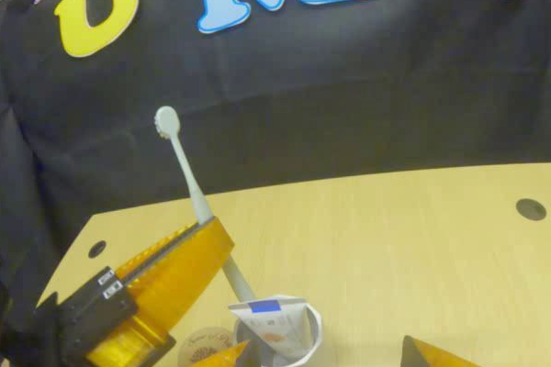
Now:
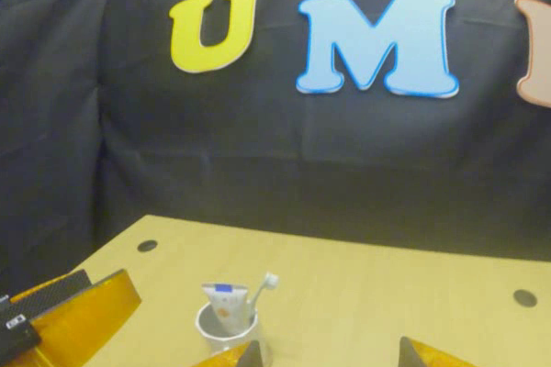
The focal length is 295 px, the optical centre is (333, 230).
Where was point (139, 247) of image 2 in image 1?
[90, 253]
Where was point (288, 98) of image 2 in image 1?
[194, 45]
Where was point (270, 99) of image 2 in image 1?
[175, 53]
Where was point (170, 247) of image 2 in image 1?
[118, 243]
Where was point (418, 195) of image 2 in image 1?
[372, 111]
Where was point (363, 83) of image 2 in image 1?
[273, 4]
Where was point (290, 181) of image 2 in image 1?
[222, 130]
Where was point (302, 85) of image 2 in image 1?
[205, 27]
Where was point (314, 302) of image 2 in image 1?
[280, 263]
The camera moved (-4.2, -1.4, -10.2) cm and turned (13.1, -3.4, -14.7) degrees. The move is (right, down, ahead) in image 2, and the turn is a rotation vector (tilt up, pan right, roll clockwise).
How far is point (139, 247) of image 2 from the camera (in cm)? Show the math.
Same point in image 1: (90, 253)
Lens distortion: too large to triangulate
Estimated depth ~ 62.9 cm
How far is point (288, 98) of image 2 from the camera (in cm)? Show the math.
Same point in image 1: (194, 45)
Lens distortion: too large to triangulate
Estimated depth ~ 63.1 cm
